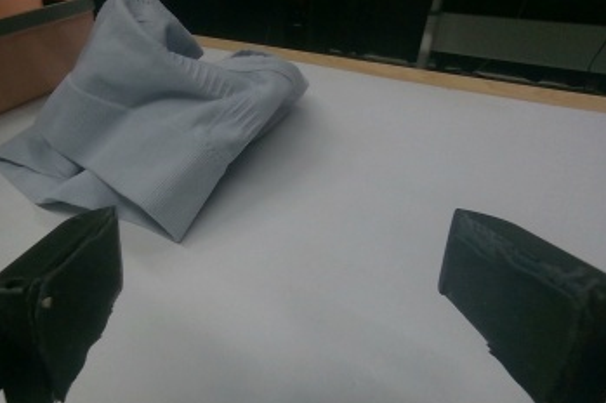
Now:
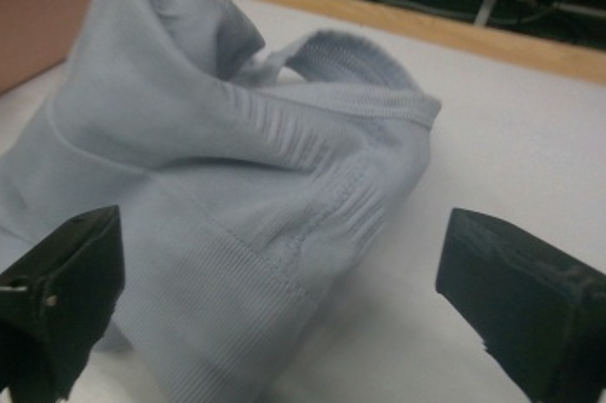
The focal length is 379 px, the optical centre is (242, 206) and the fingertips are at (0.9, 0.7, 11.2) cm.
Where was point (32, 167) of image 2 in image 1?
[54, 116]
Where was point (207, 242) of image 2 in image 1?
[160, 129]
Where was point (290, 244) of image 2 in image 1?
[205, 127]
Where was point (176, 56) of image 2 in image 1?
[142, 33]
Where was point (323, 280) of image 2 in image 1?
[222, 143]
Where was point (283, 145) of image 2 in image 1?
[202, 81]
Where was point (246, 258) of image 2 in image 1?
[180, 132]
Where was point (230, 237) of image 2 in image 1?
[172, 124]
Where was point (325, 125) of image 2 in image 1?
[225, 73]
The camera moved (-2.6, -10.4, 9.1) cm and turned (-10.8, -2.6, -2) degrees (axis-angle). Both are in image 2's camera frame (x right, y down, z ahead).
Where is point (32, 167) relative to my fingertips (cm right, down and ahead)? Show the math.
Match in image 1: (54, 116)
Lens distortion: small
Without the rotation = (54, 116) rotated by (10.8, 2.6, 2) degrees = (68, 32)
Parallax in y = 32 - 167 = -135 px
Pixels from centre = 32 - 206 = -174 px
Depth = (focal length × move down - pixels from centre × move ahead) / parallax = (379 × (-10.4) - (-174) × 9.1) / (-135) = (-3941.6 - (-1583.4)) / (-135) = -2358.2 / (-135) = 17.5 cm
Right of the camera = (x - centre x) × depth / focal length = (32 - 242) × 17.5 / 379 = -9.7 cm
Down from the camera = (y - centre y) × depth / focal length = (167 - 206) × 17.5 / 379 = -1.8 cm
Offset = (right, down, depth) - fingertips = (-9.7, -1.8, 17.5) - (0.9, 0.7, 11.2) = (-10.6, -2.5, 6.3) cm
Would the fingertips close on that exact spot? no
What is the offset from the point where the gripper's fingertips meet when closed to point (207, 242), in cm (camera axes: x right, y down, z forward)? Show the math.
Match in image 1: (160, 129)
Lens distortion: small
Without the rotation = (160, 129) rotated by (10.8, 2.6, 2) degrees = (178, 49)
Parallax in y = 49 - 242 = -193 px
Pixels from centre = 49 - 206 = -157 px
Depth = (focal length × move down - pixels from centre × move ahead) / parallax = (379 × (-10.4) - (-157) × 9.1) / (-193) = (-3941.6 - (-1428.7)) / (-193) = -2512.9 / (-193) = 13.0 cm
Right of the camera = (x - centre x) × depth / focal length = (207 - 242) × 13.0 / 379 = -1.2 cm
Down from the camera = (y - centre y) × depth / focal length = (242 - 206) × 13.0 / 379 = 1.2 cm
Offset = (right, down, depth) - fingertips = (-1.2, 1.2, 13.0) - (0.9, 0.7, 11.2) = (-2.1, 0.5, 1.8) cm
Would the fingertips close on that exact spot? no
